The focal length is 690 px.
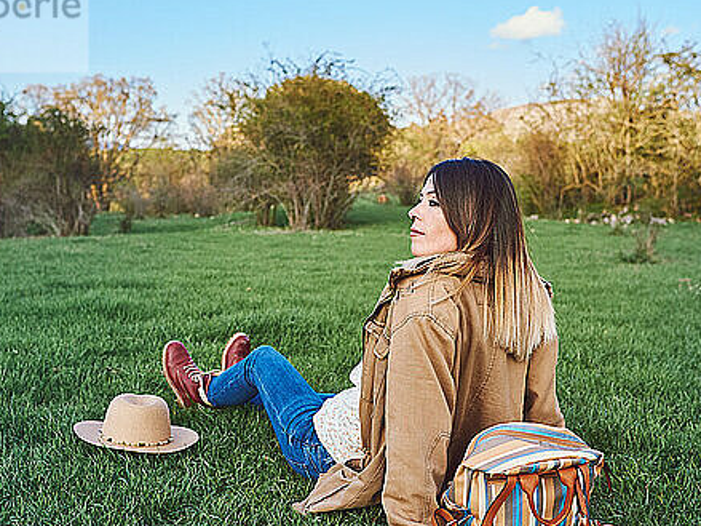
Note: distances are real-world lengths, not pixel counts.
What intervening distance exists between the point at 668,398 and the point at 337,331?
2.46 meters

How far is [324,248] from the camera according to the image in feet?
41.4

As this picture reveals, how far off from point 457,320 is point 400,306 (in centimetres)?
18

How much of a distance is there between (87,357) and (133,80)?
2129 centimetres

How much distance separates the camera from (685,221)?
21978 millimetres

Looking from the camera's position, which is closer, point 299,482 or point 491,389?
point 491,389

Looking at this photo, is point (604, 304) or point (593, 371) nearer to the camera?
point (593, 371)

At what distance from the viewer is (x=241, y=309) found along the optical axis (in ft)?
20.7

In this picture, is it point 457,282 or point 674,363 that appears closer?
point 457,282

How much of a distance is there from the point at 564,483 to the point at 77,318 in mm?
4612

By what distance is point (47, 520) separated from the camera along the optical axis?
2.34 metres

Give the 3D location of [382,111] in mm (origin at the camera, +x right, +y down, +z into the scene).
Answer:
(878, -4197, 19092)

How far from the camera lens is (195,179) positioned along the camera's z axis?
81.7 feet

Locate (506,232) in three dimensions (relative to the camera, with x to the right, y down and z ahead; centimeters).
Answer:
(49, -9, 216)

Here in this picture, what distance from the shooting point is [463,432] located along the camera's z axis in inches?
90.5

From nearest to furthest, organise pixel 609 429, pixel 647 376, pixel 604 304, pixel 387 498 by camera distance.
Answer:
pixel 387 498, pixel 609 429, pixel 647 376, pixel 604 304

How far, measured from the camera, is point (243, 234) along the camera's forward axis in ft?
52.3

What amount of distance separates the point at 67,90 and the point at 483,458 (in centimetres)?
2455

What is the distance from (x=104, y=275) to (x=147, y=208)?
1618cm

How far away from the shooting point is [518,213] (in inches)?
86.8

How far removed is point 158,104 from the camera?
2403cm

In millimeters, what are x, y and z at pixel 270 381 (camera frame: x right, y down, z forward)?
(-355, 524, 3019)

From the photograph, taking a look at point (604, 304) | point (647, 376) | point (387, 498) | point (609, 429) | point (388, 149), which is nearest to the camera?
point (387, 498)
